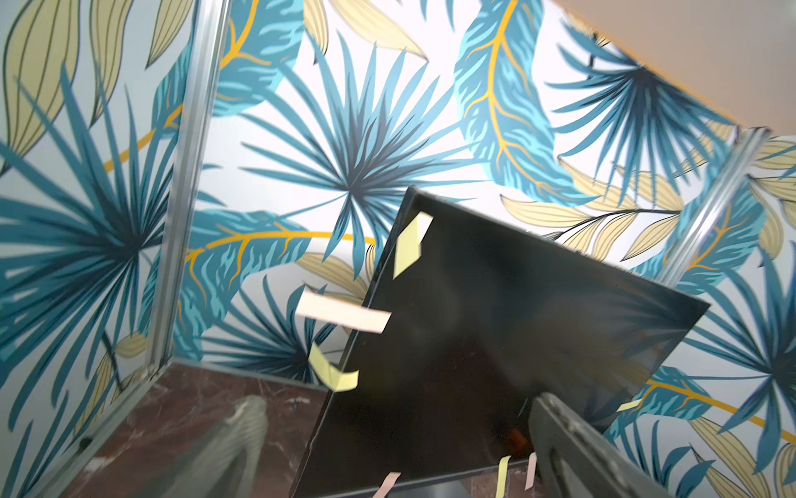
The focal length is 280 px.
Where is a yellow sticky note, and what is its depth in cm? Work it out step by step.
Location: (407, 244)
Edges: (399, 273), (420, 212)
Apparent size = √((420 - 399)² + (273 - 212)²) = 65 px
Physical size ≈ 5.0 cm
Distance = focal length × physical size / apparent size = 280 × 5.0 / 65 = 21.5 cm
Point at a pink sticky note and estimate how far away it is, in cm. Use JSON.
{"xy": [391, 478], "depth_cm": 35.7}
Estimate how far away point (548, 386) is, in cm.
39.6
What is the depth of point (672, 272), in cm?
78.3
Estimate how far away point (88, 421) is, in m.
0.490
